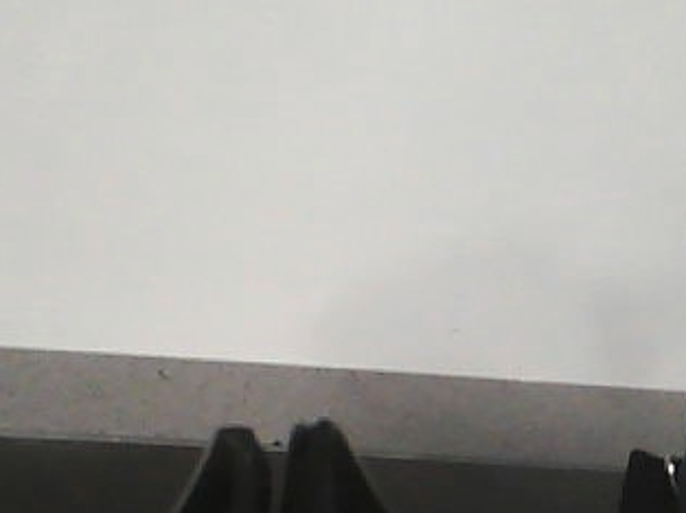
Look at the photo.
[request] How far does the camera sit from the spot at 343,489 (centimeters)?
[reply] 9.7 cm
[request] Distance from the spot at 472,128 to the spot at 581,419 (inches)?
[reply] 6.3 in
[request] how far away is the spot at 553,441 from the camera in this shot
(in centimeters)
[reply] 53.9 cm
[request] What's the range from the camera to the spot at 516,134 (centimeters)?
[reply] 54.7 cm
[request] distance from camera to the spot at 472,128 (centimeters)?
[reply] 54.4 cm
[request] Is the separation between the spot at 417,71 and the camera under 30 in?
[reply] yes
